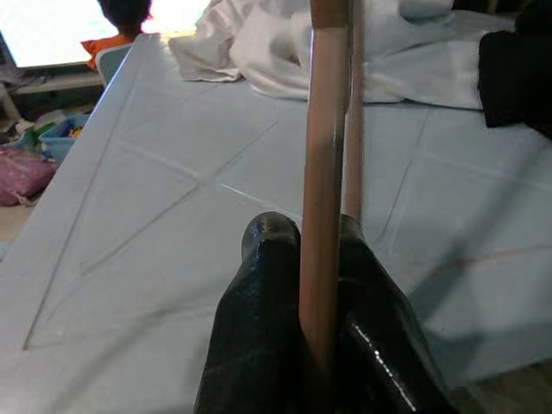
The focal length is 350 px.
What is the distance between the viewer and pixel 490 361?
13.5 cm

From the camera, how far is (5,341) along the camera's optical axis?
0.127 meters

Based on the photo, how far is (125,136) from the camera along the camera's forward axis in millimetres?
276

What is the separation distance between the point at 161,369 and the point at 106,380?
0.018m

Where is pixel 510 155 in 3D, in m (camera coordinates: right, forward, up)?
(0.165, 0.246, 0.036)

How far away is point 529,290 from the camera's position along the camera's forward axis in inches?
5.90

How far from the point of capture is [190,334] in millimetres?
130

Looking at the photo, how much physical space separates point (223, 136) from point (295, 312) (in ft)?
0.756

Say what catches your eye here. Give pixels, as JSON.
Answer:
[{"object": "wire", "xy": [326, 172]}]

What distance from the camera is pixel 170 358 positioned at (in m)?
0.123

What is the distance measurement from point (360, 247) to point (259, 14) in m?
0.365

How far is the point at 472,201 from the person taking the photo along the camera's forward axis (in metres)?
0.199

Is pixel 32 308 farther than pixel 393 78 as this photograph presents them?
No

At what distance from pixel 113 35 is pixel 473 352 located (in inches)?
53.26

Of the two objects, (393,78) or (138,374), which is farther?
(393,78)

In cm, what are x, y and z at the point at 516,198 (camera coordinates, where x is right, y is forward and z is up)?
(13.9, 20.1, 0.4)

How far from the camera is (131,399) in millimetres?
114

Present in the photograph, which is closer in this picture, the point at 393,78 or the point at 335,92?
the point at 335,92
